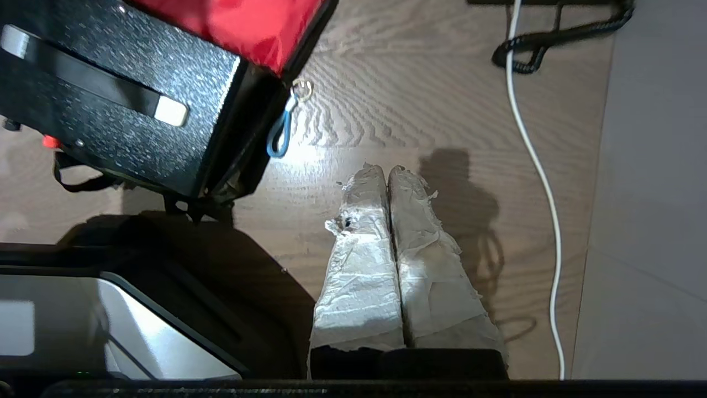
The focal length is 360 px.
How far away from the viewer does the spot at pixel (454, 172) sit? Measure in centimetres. Approximately 54.4 cm.
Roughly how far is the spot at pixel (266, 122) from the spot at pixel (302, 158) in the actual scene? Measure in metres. Approximately 0.083 m.
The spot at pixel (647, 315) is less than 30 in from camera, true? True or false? True.
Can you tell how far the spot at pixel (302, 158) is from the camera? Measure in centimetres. Approximately 54.4 cm.
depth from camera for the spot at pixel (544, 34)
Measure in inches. Approximately 19.1 in.
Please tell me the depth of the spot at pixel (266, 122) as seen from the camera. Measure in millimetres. Approximately 484 mm.
